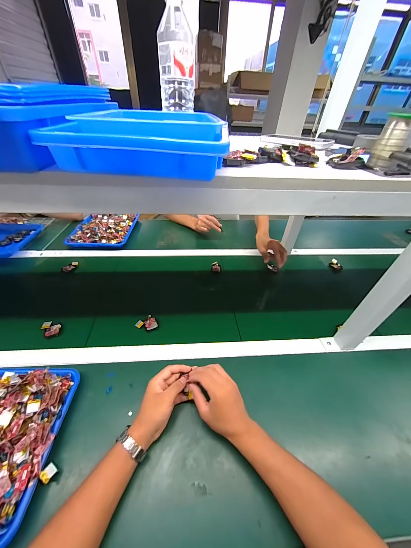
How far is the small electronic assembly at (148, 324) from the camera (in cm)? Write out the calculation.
Edge pixels: (135, 324), (158, 324)
Physical size ≈ 6.6 cm
Apparent size = 158 - 135 = 23 px
Focal length ≈ 200 px
Distance = focal length × physical size / apparent size = 200 × 6.6 / 23 = 57.4 cm
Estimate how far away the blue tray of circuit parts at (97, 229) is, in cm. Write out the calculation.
Edge pixels: (64, 244), (138, 215)
Physical size ≈ 37.2 cm
Apparent size = √((138 - 64)² + (244 - 215)²) = 79 px
Distance = focal length × physical size / apparent size = 200 × 37.2 / 79 = 94.2 cm
